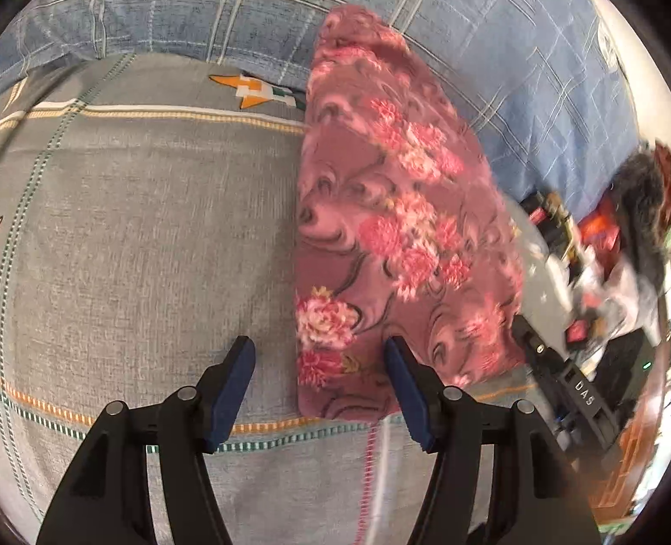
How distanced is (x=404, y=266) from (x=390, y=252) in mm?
11

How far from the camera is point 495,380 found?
194 millimetres

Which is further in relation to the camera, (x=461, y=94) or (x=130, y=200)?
(x=461, y=94)

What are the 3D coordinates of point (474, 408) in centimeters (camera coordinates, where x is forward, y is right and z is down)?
(6.6, 4.3, 4.1)

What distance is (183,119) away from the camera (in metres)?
0.148

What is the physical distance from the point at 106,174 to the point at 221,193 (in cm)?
8.2

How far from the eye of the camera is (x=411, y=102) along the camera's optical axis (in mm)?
174

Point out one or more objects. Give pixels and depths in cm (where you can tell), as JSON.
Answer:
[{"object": "blue checked quilt", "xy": [526, 99]}, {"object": "grey bedsheet", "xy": [139, 232], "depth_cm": 11.4}]

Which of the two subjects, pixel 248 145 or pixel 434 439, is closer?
pixel 434 439

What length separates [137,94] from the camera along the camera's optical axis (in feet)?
0.437

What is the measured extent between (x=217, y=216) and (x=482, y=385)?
9.18 inches

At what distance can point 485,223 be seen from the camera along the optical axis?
0.595ft

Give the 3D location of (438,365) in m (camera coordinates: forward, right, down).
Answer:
(0.139, 0.060, 0.053)

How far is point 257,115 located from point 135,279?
0.513 feet

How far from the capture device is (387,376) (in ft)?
0.394

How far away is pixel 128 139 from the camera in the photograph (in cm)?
12.3

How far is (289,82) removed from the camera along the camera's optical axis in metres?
0.219

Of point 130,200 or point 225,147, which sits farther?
point 225,147
